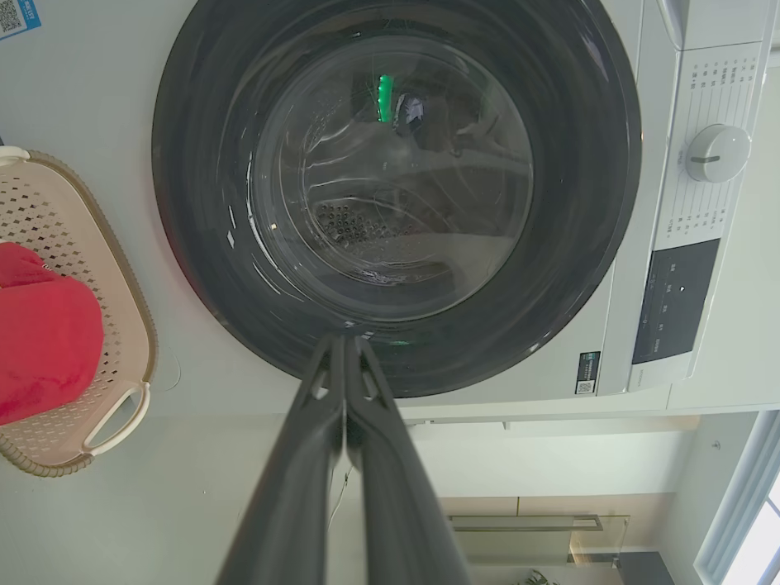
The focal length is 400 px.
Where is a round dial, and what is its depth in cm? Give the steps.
Position in the image: (718, 152)
Edges: (715, 182), (722, 125)
Span in pixels = sqrt((722 - 715)^2 + (182 - 125)^2) = 57 px
Physical span ≈ 5.7 cm
Distance = focal length * physical span / span in pixels = 400 * 5.7 / 57 = 40.0 cm
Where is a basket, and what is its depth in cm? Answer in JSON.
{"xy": [21, 195], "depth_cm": 37.7}
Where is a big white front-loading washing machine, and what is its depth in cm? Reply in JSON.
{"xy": [420, 168], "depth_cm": 44.4}
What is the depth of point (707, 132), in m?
0.40
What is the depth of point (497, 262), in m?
0.45
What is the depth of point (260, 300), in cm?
46.6
